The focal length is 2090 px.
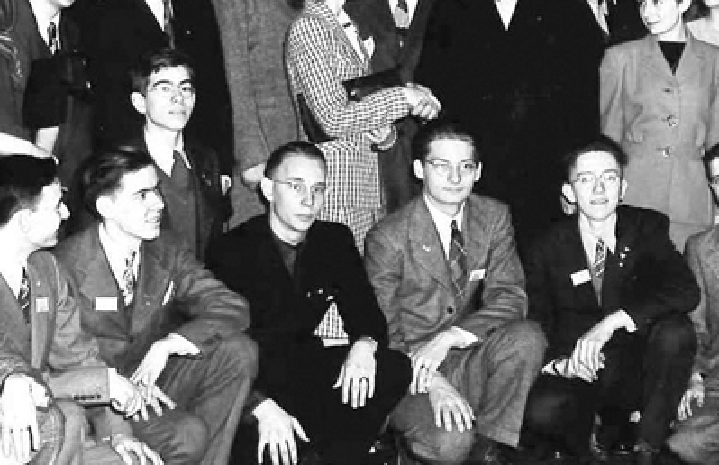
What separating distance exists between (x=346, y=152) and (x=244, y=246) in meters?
0.46

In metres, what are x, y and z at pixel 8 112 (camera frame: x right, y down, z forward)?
(-0.80, -0.27, 4.83)

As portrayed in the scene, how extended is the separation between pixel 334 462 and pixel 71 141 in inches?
38.6

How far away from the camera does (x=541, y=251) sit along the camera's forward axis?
522cm

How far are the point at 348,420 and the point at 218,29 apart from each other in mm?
1070

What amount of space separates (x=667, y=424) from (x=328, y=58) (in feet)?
4.03

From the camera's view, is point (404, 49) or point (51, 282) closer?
point (51, 282)

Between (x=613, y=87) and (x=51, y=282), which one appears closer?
(x=51, y=282)

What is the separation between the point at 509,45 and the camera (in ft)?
17.7

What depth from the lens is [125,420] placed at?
4.68 m

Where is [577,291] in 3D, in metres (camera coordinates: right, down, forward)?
(0.54, 0.15, 5.18)

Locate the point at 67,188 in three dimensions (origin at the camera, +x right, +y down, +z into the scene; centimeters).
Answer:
(-68, -10, 494)

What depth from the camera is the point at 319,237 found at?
5.04 meters

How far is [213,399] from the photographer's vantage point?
4.79 m

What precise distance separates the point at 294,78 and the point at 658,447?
4.24ft

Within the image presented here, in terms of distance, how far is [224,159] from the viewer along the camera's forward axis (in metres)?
5.28

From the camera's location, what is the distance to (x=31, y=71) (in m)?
4.90

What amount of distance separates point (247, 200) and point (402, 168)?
42 centimetres

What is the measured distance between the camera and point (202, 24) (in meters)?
5.18

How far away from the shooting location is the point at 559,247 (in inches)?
205

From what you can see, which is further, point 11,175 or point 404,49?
point 404,49
